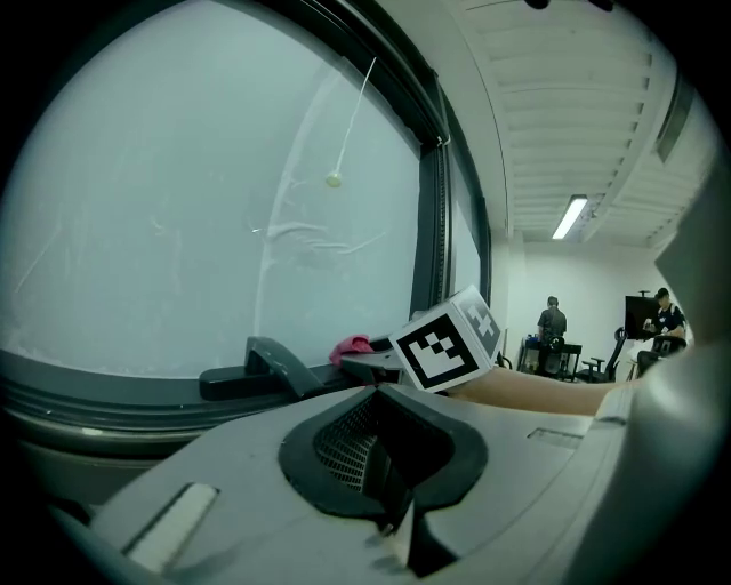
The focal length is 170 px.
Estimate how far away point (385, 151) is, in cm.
36.5
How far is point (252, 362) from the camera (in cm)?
14.8
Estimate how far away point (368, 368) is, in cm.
19.3
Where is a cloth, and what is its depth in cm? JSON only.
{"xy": [350, 345], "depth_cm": 22.6}
